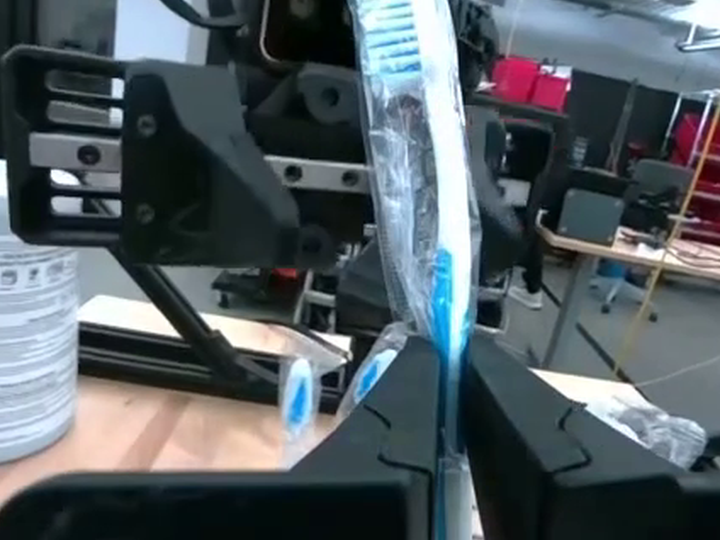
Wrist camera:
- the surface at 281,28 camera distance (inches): 7
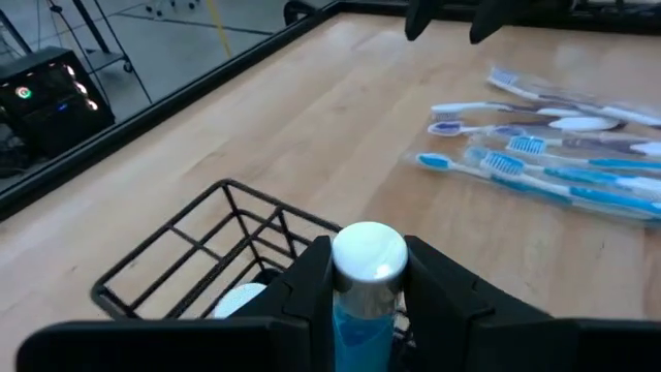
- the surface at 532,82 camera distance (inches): 15
